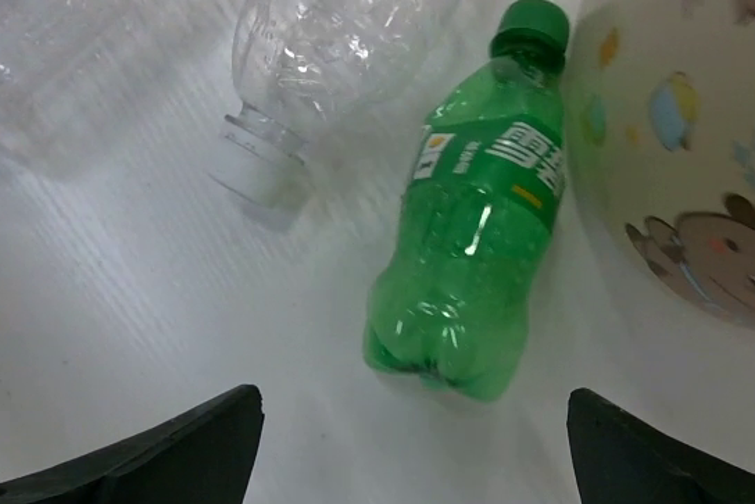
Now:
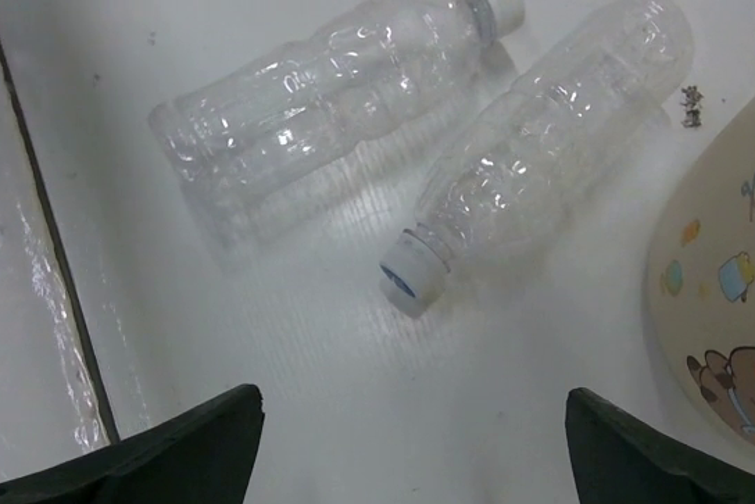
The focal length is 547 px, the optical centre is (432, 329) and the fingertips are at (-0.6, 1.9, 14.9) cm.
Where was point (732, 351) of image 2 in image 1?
[677, 219]
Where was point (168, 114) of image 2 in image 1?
out of view
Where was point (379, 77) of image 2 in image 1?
out of view
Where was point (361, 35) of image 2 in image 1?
out of view
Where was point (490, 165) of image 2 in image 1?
out of view
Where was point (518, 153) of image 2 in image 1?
out of view
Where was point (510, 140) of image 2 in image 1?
out of view
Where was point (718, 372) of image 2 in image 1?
[664, 244]
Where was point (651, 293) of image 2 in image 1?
[575, 143]
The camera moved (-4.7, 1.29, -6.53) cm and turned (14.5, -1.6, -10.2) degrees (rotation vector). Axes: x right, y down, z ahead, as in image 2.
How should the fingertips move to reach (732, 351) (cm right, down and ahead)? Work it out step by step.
Same point in image 1: (677, 219)
Lens distortion: small
Without the rotation = (677, 219) rotated by (-14.5, 1.6, 10.2) degrees = (697, 404)
Parallax in y = 404 - 351 = 53 px
Pixels from centre = 404 - 329 = 75 px
Depth = (focal length * move down - pixels from centre * move ahead) / parallax = (547 * 1.29 - 75 * (-6.53)) / 53 = (705.63 - (-489.75)) / 53 = 1195.38 / 53 = 22.6 cm
Right of the camera = (x - centre x) * depth / focal length = (732 - 432) * 22.6 / 547 = 12.4 cm
Down from the camera = (y - centre y) * depth / focal length = (351 - 329) * 22.6 / 547 = 0.9 cm
Offset = (right, down, depth) - fingertips = (12.4, 0.9, 22.6) - (-0.6, 1.9, 14.9) = (13.0, -1.0, 7.7) cm
Between the fingers? no
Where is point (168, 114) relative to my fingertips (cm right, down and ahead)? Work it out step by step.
Same point in image 1: out of view, so can't triangulate
Depth by eye ~ 30.6 cm
Right of the camera ~ -15.0 cm
Down from the camera ~ -12.2 cm
Offset = (right, down, depth) - fingertips = (-15.0, -12.2, 30.6) - (-0.6, 1.9, 14.9) = (-14.4, -14.1, 15.7) cm
Between the fingers? no
